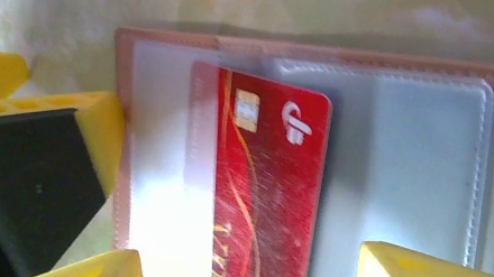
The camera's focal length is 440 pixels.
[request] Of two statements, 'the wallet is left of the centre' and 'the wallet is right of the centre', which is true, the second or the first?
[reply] The second
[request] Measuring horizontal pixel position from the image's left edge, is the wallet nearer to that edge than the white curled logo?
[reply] No
